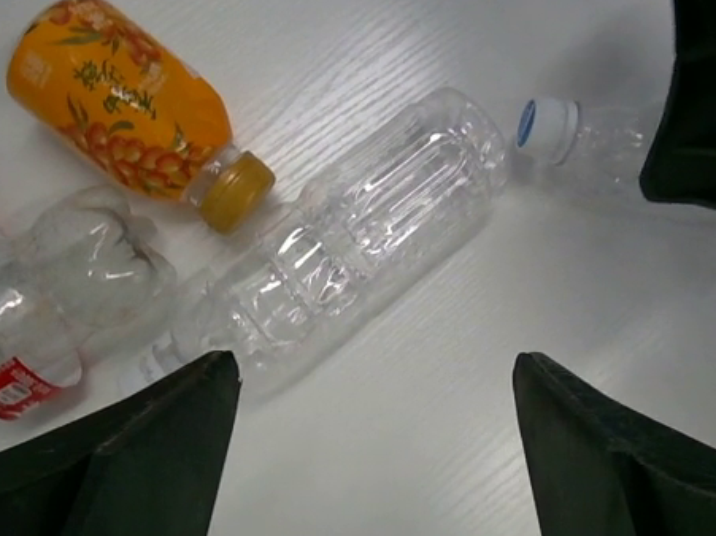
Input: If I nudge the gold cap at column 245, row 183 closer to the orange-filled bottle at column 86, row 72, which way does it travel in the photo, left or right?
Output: left
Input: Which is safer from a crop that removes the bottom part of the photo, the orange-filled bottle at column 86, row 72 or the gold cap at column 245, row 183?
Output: the orange-filled bottle
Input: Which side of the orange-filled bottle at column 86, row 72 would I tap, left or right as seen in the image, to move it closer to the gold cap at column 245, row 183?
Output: left
